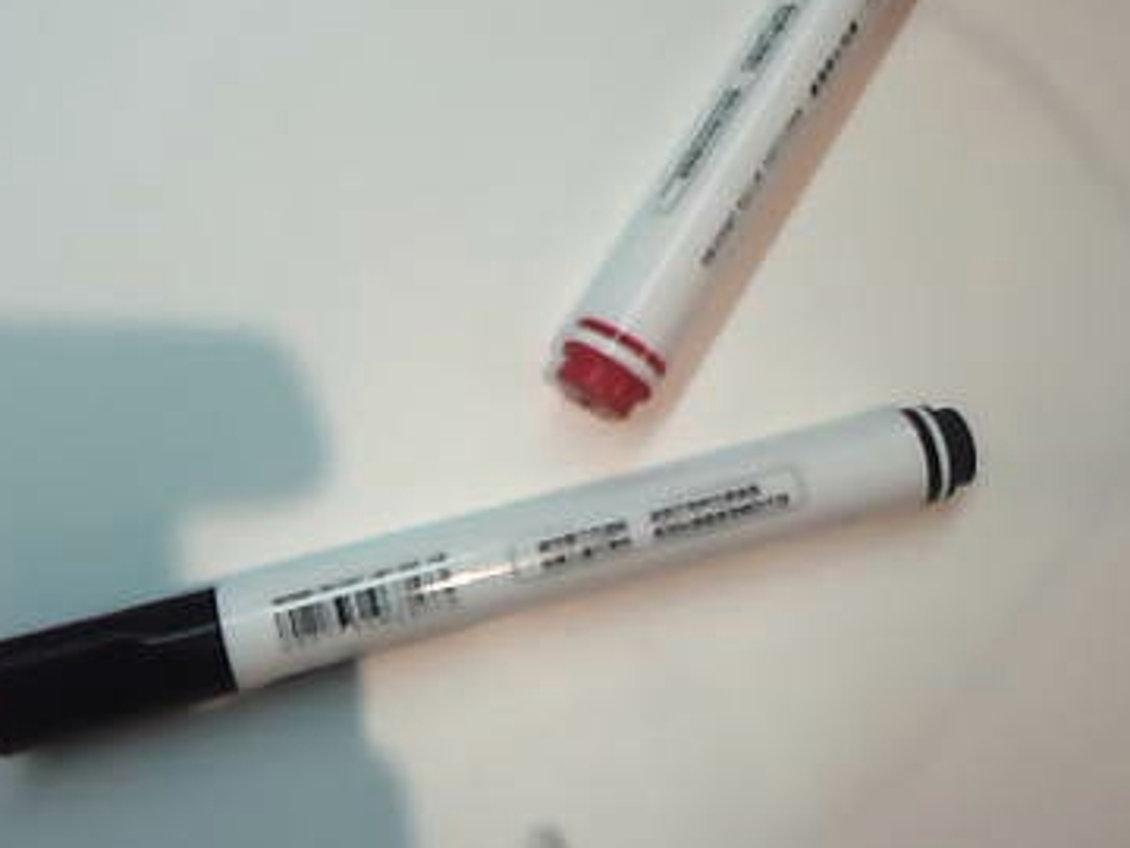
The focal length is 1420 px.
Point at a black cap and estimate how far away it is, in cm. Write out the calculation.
Location: (54, 683)
Opposite edges: (86, 619), (111, 719)
Span in pixels = sqrt((111 - 86)**2 + (719 - 619)**2) = 103 px
Actual span ~ 1.3 cm
Depth = focal length * actual span / span in pixels = 1420 * 1.3 / 103 = 17.9 cm
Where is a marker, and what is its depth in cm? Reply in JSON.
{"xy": [619, 343], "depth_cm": 20.5}
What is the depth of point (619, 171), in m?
0.223
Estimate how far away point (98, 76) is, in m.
0.208
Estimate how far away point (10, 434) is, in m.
0.199
